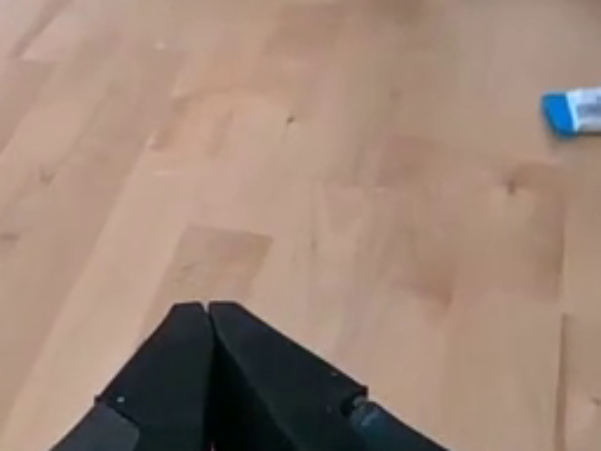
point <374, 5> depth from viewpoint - 55.3 centimetres.
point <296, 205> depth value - 43.2 centimetres.
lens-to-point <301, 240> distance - 41.5 centimetres.
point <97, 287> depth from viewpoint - 39.7 centimetres.
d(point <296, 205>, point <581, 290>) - 14.3 centimetres.
